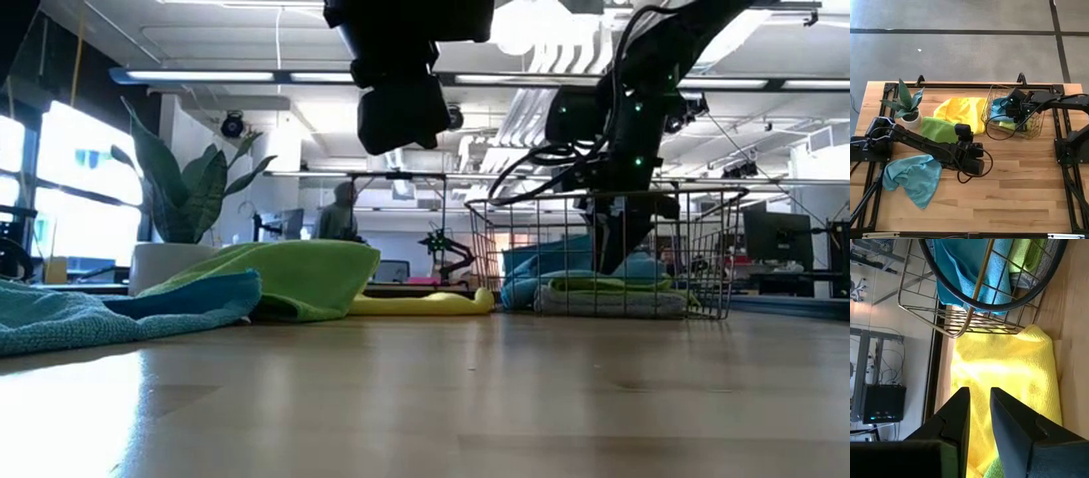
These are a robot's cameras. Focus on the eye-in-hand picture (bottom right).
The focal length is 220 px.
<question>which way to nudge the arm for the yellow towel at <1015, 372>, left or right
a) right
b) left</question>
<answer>a) right</answer>
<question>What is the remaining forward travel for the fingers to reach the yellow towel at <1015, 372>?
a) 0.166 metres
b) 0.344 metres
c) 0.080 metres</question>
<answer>a) 0.166 metres</answer>
